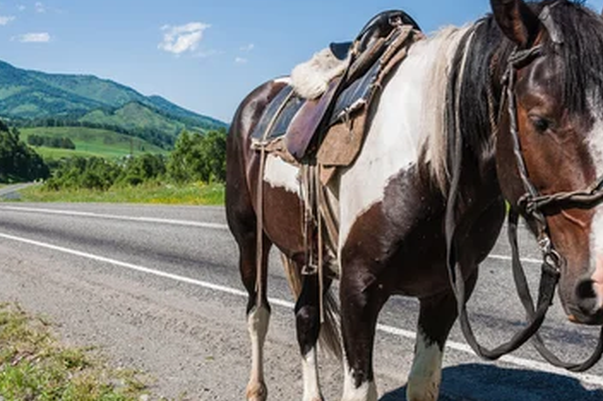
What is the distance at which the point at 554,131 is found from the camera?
7.09ft

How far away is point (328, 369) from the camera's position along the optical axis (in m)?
5.42

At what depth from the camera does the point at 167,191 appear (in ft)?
95.1

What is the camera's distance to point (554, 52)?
85.8 inches

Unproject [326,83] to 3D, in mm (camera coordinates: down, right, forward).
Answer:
(-673, 141, 3651)

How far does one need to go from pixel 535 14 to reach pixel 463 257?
112 centimetres

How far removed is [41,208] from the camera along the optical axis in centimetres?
2608

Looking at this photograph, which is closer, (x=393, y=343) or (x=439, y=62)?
(x=439, y=62)

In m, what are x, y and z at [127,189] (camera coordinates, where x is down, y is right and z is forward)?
(-0.61, -9.76, 34.99)

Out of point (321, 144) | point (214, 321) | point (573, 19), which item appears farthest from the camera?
point (214, 321)

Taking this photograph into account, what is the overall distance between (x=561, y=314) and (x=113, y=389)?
470 cm

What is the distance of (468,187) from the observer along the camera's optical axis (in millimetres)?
2625

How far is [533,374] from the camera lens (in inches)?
197

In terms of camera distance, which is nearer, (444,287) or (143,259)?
(444,287)

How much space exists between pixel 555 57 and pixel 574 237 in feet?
2.01

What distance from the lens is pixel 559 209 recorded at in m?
2.14

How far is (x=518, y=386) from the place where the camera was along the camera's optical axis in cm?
478

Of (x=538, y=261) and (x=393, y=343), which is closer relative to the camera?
(x=393, y=343)

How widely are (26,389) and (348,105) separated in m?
3.57

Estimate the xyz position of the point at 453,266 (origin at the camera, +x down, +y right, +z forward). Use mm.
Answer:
(284, 649, 2688)

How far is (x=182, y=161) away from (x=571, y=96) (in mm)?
69236

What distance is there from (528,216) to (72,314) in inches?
248

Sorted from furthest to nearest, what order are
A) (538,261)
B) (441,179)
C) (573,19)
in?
(538,261) > (441,179) > (573,19)
